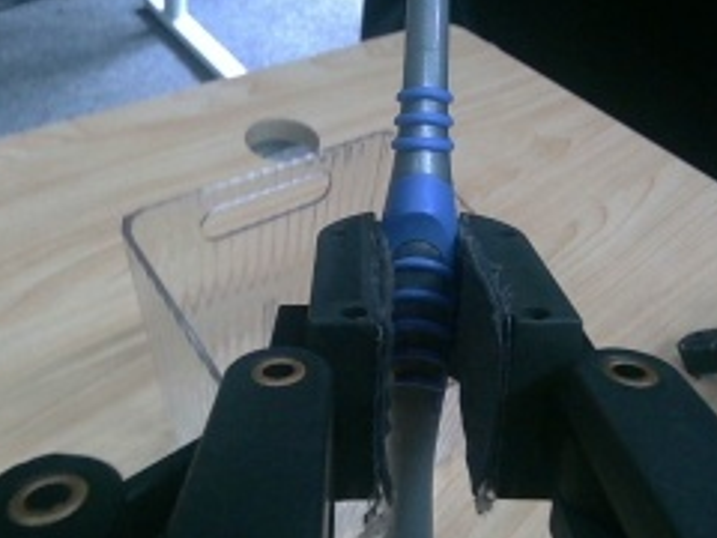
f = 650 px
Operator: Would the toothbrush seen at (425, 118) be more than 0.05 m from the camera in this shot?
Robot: Yep
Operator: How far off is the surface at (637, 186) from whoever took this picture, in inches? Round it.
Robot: 18 in
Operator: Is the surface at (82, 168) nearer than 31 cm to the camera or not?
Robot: Nope
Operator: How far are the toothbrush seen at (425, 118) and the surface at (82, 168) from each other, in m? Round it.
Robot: 0.34 m
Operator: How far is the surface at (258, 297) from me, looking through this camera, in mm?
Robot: 264 mm
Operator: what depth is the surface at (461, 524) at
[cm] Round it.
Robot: 27 cm
